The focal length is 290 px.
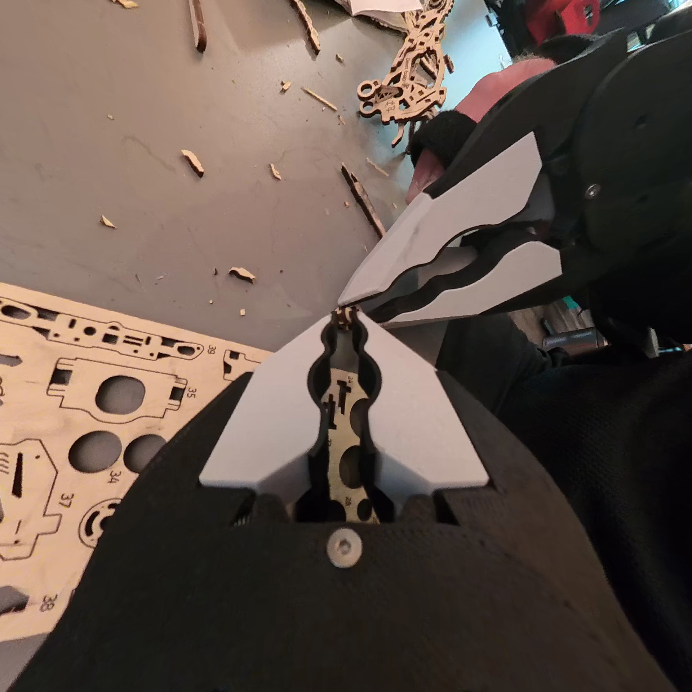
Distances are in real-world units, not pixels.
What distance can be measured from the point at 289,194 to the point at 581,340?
244.0 cm

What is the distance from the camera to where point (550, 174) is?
12.5 cm

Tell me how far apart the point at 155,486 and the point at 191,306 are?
0.078 metres

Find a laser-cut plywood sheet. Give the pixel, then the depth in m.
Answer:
(93, 393), 0.094 m

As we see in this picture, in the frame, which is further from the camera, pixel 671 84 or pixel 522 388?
pixel 522 388

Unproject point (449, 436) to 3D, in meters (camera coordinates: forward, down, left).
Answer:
(0.073, 0.023, -0.026)

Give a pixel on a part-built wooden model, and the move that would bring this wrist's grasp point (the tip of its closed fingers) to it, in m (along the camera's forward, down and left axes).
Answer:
[408,75], offset (0.063, -0.185, -0.046)

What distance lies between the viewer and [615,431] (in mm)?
218

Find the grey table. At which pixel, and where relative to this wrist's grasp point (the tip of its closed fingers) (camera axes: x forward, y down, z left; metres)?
(150,187), offset (-0.032, -0.050, 0.081)

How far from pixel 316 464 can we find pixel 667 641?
23.3cm

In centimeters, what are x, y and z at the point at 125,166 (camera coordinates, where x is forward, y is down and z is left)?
(11.5, -7.1, 8.8)

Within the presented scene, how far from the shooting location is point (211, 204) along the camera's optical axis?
134 mm

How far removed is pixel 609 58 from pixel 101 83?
0.187m

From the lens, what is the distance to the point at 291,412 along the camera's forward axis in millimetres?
80

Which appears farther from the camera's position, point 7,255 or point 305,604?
point 7,255

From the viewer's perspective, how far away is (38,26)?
0.351ft

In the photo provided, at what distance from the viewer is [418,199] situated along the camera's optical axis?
12.3 centimetres

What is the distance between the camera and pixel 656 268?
0.254 meters

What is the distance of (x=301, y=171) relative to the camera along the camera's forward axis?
172mm

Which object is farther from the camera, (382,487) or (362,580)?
(382,487)
